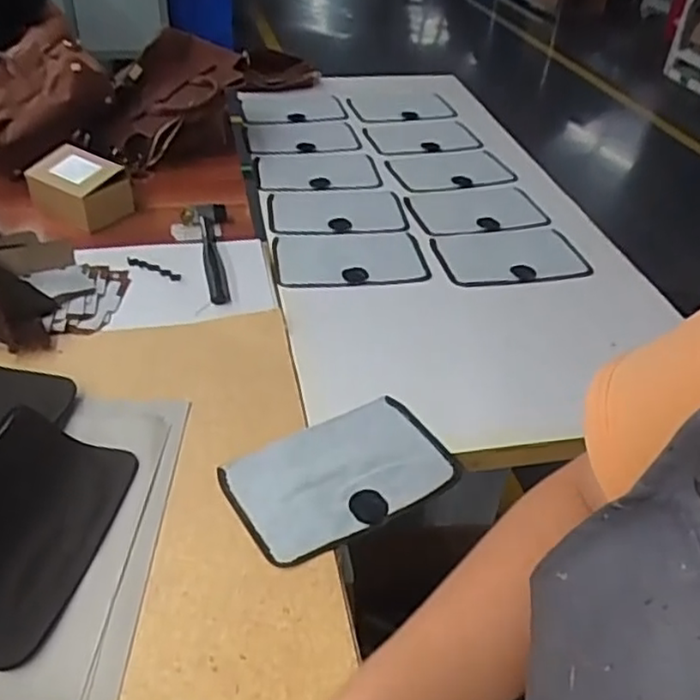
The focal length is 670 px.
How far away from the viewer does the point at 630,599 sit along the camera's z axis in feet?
0.753

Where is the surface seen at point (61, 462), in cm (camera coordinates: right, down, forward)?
(-27.8, 10.9, 64.6)

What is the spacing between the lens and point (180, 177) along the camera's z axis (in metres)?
1.111

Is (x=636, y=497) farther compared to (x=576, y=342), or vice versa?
(x=576, y=342)

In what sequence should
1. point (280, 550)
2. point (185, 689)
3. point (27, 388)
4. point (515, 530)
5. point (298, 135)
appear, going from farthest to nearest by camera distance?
point (298, 135) → point (27, 388) → point (280, 550) → point (185, 689) → point (515, 530)

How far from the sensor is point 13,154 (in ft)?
3.436

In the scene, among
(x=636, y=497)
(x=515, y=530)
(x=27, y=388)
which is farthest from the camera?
(x=27, y=388)

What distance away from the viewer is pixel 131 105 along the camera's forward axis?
3.767 feet

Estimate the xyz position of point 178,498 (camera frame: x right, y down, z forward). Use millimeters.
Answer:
(-167, 145, 652)

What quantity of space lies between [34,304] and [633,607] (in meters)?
0.758

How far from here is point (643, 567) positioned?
0.232 meters

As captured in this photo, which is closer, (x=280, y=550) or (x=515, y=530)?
(x=515, y=530)

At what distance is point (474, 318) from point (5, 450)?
620 mm

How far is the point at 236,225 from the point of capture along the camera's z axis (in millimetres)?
1023

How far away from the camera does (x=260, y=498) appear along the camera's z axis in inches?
25.23

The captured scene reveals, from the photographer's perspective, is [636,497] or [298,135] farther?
[298,135]

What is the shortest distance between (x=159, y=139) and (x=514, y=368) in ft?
2.269

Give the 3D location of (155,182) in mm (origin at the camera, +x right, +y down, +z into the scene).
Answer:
(-319, -275, 1100)

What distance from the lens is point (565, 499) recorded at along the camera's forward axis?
0.370m

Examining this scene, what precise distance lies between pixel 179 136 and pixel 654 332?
82.9 centimetres

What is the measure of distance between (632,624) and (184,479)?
1.691ft

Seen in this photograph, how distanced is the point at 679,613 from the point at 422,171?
3.501 feet

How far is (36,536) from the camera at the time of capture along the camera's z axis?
58.3 centimetres
